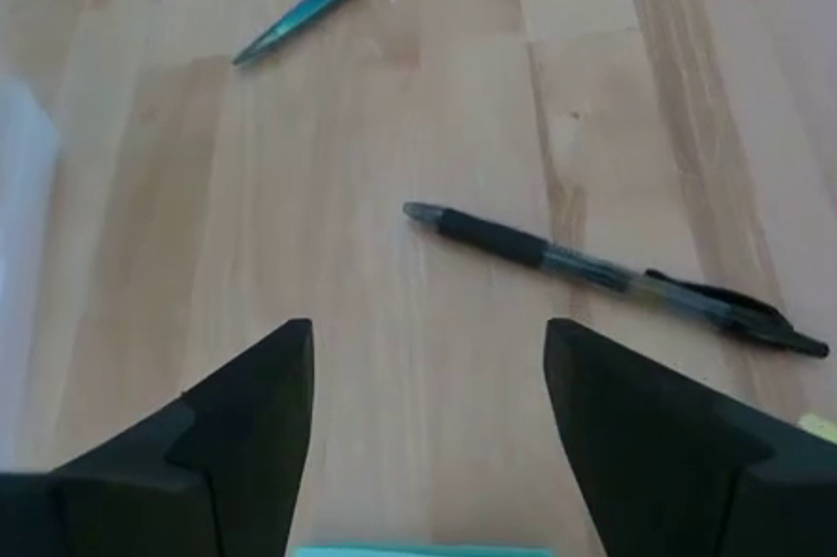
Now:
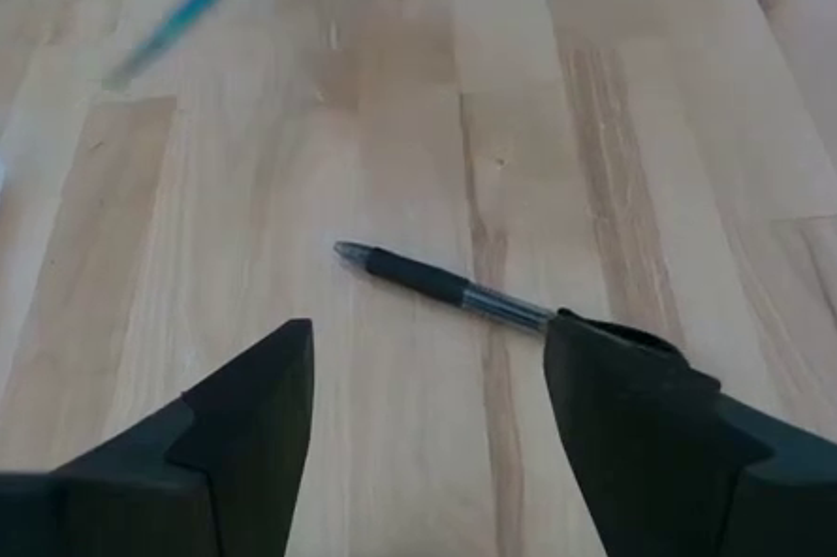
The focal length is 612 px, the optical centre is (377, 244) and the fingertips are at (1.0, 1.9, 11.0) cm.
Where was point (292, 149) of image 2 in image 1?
[353, 109]
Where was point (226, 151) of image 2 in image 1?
[283, 113]
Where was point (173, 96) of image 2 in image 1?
[224, 57]
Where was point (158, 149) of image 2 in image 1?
[213, 113]
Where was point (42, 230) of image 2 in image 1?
[99, 200]
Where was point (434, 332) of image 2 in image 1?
[512, 296]
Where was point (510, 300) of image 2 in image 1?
[592, 260]
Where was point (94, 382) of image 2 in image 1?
[161, 356]
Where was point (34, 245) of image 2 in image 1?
[92, 215]
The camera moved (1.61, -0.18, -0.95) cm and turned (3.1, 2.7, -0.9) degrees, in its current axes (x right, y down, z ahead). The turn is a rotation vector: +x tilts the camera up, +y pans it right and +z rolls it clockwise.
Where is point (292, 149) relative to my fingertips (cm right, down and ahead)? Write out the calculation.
In image 1: (353, 109)
Lens distortion: small
Corrected for the turn = (353, 109) rotated by (-3.1, -2.7, 0.9) degrees = (326, 142)
Shift in x = 326 - 292 = 34 px
Pixels from centre = 326 - 377 = -51 px
Depth = (focal length · move right - pixels from centre · move ahead) / shift = (612 · 1.61 - (-51) · (-0.95)) / 34 = (985.32 - 48.45) / 34 = 936.87 / 34 = 27.6 cm
Right of the camera = (x - centre x) · depth / focal length = (292 - 377) · 27.6 / 612 = -3.8 cm
Down from the camera = (y - centre y) · depth / focal length = (149 - 244) · 27.6 / 612 = -4.3 cm
From the fingertips = (right, down, depth) - fingertips = (-3.8, -4.3, 27.6) - (1.0, 1.9, 11.0) = (-4.8, -6.2, 16.6) cm
Between the fingers? no
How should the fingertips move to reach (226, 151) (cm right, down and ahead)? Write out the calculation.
In image 1: (283, 113)
Lens distortion: small
Corrected for the turn = (283, 113) rotated by (-3.1, -2.7, 0.9) degrees = (256, 145)
Shift in x = 256 - 226 = 30 px
Pixels from centre = 256 - 377 = -121 px
Depth = (focal length · move right - pixels from centre · move ahead) / shift = (612 · 1.61 - (-121) · (-0.95)) / 30 = (985.32 - 114.95) / 30 = 870.37 / 30 = 29.0 cm
Right of the camera = (x - centre x) · depth / focal length = (226 - 377) · 29.0 / 612 = -7.2 cm
Down from the camera = (y - centre y) · depth / focal length = (151 - 244) · 29.0 / 612 = -4.4 cm
From the fingertips = (right, down, depth) - fingertips = (-7.2, -4.4, 29.0) - (1.0, 1.9, 11.0) = (-8.2, -6.3, 18.0) cm
Between the fingers? no
